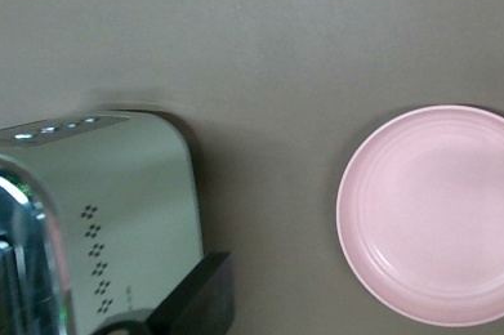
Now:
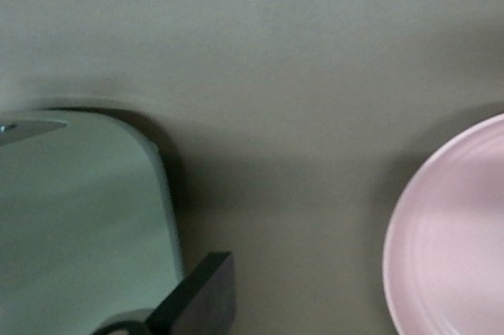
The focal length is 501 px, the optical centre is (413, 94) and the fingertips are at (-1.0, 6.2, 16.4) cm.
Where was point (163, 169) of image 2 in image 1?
[189, 154]
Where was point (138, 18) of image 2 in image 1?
[173, 49]
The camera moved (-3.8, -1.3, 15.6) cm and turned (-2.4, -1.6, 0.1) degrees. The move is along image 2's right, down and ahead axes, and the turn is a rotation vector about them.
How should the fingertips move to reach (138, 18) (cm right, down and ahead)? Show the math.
In image 1: (173, 49)
Lens distortion: small
Corrected for the turn = (173, 49) rotated by (2.4, 1.6, -0.1) degrees = (189, 29)
Shift in x = 189 - 138 = 51 px
Pixels from centre = 189 - 413 = -224 px
Depth = (focal length * move right - pixels from centre * move ahead) / shift = (501 * (-3.8) - (-224) * 15.6) / 51 = (-1903.8 - (-3494.4)) / 51 = 1590.6 / 51 = 31.2 cm
Right of the camera ~ -17.3 cm
Down from the camera ~ -4.8 cm
From the fingertips = (right, down, depth) - fingertips = (-17.3, -4.8, 31.2) - (-1.0, 6.2, 16.4) = (-16.3, -11.0, 14.8) cm
Is that point where the fingertips would close? no
